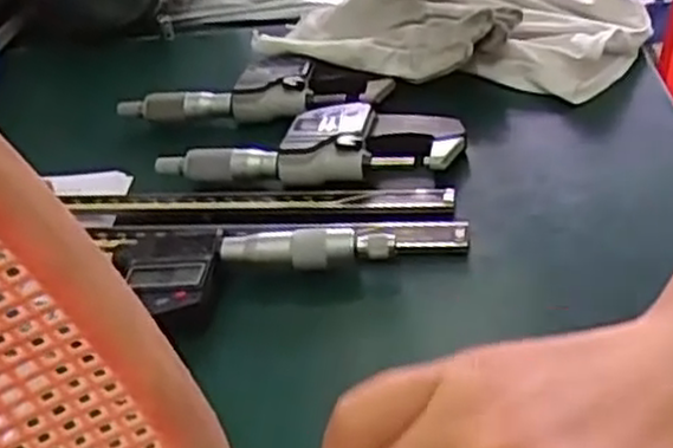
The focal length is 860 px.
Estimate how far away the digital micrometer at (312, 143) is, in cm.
44.3
